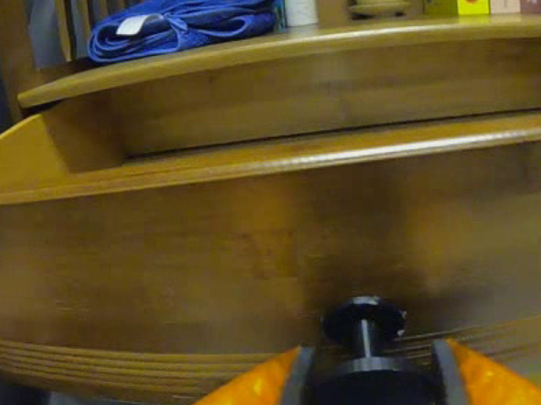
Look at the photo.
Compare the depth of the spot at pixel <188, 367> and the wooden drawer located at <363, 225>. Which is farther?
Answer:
The farther one is the spot at pixel <188, 367>.
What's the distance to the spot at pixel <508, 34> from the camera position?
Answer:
I'd say 265 mm.
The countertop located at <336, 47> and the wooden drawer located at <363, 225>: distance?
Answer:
Roughly 203 mm.
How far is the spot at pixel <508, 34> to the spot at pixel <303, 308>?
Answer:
About 265 mm, straight-line.
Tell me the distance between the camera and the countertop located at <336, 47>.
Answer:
That's 283 mm.
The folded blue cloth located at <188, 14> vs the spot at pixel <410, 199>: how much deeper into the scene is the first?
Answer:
Something like 256 mm.
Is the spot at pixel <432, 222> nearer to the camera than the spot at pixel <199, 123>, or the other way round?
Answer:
That's the spot at pixel <432, 222>.
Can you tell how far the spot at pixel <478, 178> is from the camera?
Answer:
That's 114 mm.
